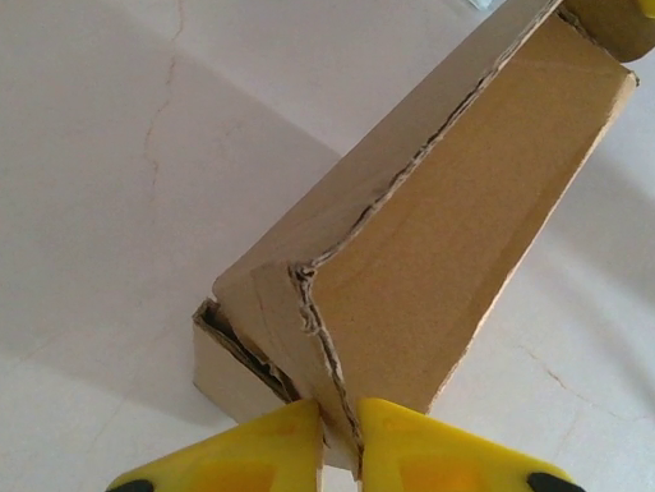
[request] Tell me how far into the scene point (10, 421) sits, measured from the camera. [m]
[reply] Point (10, 421) sits about 0.216 meters away.
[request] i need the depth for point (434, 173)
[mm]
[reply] Maybe 124 millimeters.
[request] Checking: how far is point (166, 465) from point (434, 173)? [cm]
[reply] They're about 8.8 centimeters apart.
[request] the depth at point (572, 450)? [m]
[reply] It's about 0.288 meters away.
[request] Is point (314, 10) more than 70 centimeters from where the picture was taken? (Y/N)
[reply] N
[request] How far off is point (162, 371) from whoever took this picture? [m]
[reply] That's 0.239 meters.
